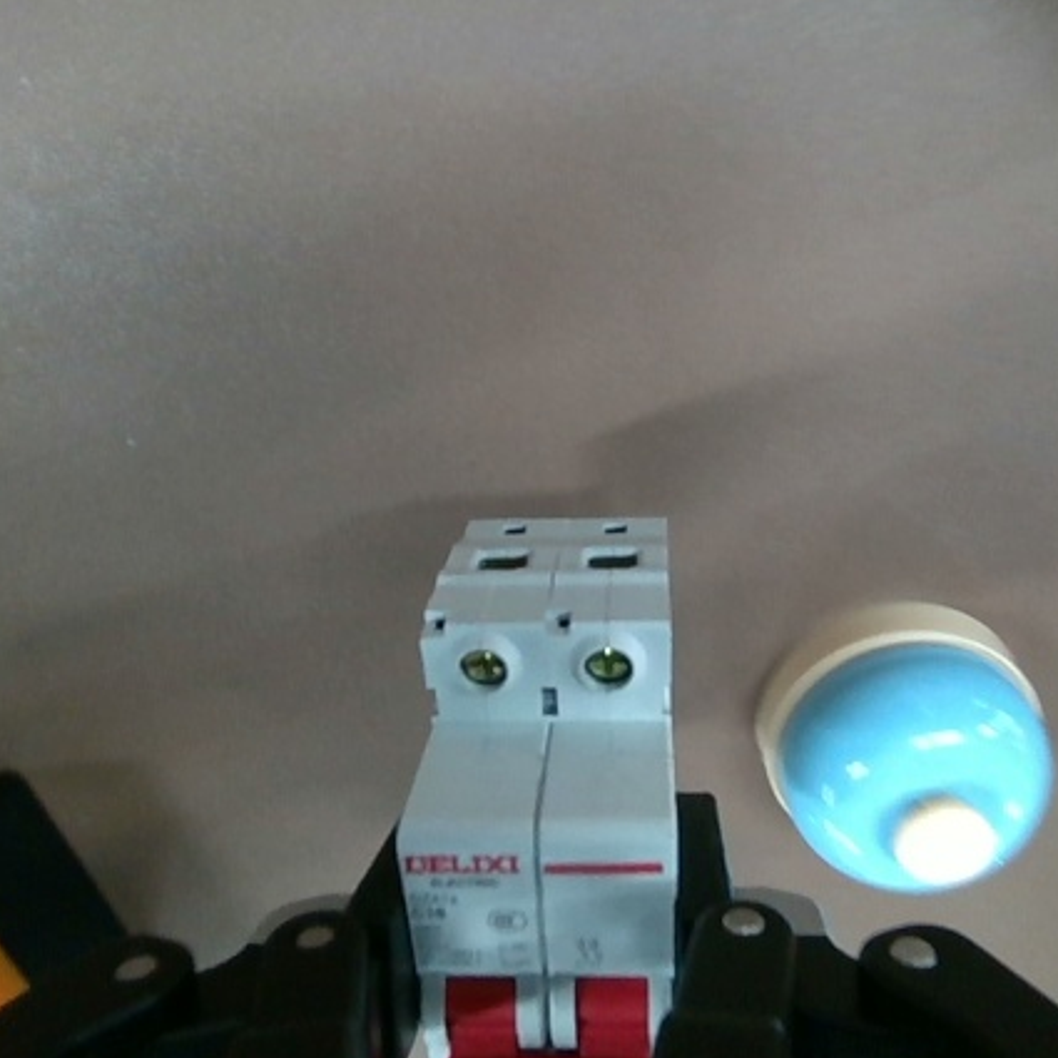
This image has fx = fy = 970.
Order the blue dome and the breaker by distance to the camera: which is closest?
The breaker
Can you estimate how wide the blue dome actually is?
60 millimeters
